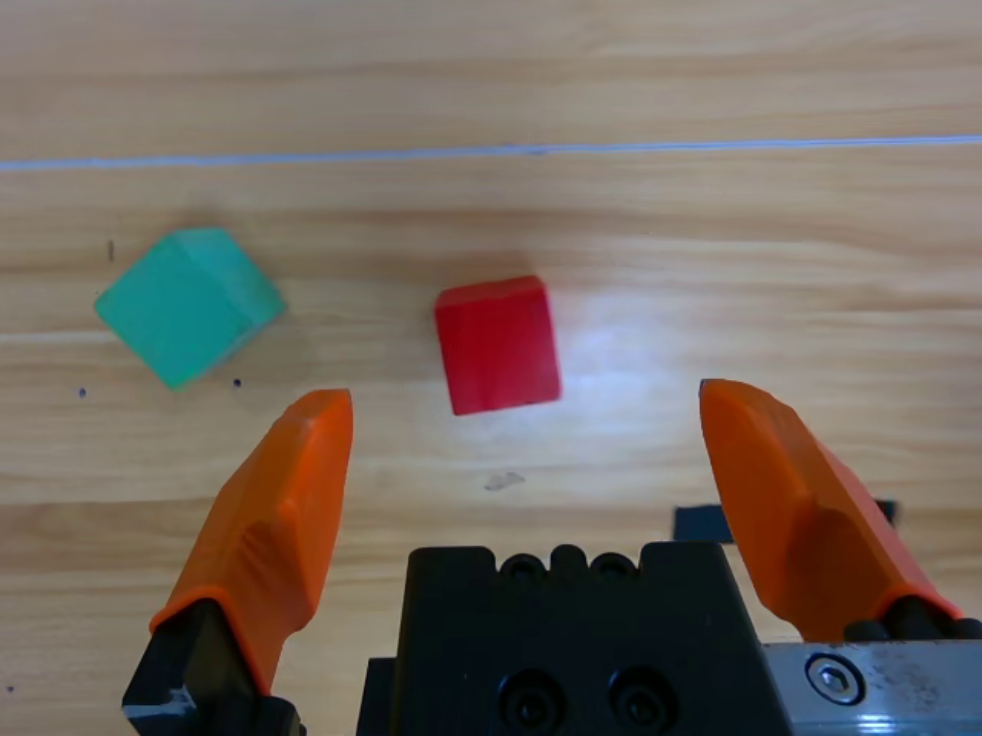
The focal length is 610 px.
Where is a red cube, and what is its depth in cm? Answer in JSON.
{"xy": [494, 345], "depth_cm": 21.1}
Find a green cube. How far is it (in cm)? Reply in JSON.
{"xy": [189, 304], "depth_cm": 20.5}
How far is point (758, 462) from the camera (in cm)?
11.2
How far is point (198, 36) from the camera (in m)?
0.218
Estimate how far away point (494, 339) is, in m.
0.211
